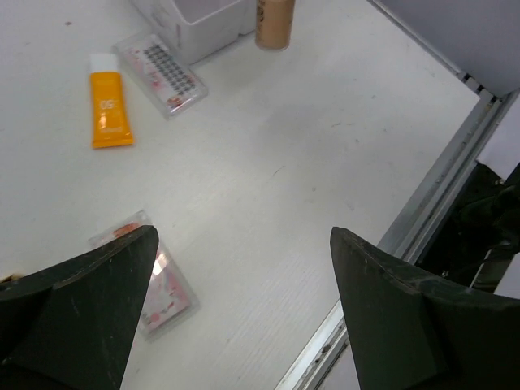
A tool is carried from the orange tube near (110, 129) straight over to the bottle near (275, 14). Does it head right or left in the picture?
right
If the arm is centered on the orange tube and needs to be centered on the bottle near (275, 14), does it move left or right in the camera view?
right
